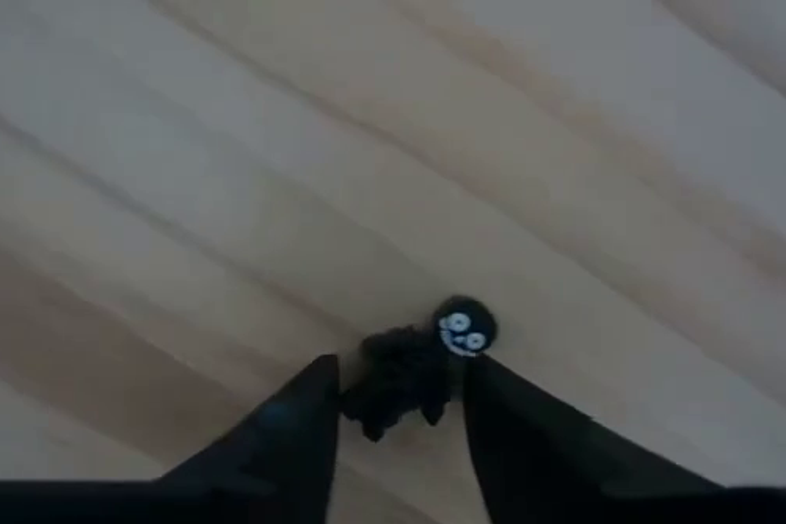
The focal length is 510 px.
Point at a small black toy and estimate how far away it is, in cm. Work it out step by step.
Position in the image: (421, 358)
Opposite edges: (364, 433), (459, 296)
Size in pixels = sqrt((459 - 364)^2 + (433 - 296)^2) = 167 px
Actual size: about 3.4 cm
Depth = focal length * actual size / size in pixels = 510 * 3.4 / 167 = 10.4 cm
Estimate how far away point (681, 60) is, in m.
0.104
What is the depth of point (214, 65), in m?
0.106
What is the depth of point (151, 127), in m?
0.108
